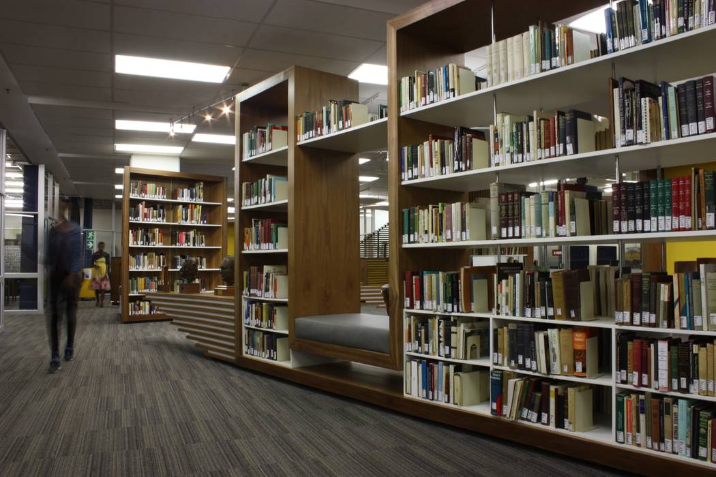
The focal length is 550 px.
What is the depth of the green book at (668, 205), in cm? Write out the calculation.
Endpoints: (667, 178), (667, 231)
Actual size ≈ 25.3 cm
Apparent size = 231 − 178 = 53 px
Depth = focal length × actual size ÷ apparent size = 550 × 25.3 ÷ 53 = 262.5 cm
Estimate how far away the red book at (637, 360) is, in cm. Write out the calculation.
Endpoints: (637, 339), (636, 386)
Actual size ≈ 23.1 cm
Apparent size = √((637 − 636)² + (386 − 339)²) = 47 px
Depth = focal length × actual size ÷ apparent size = 550 × 23.1 ÷ 47 = 270.3 cm
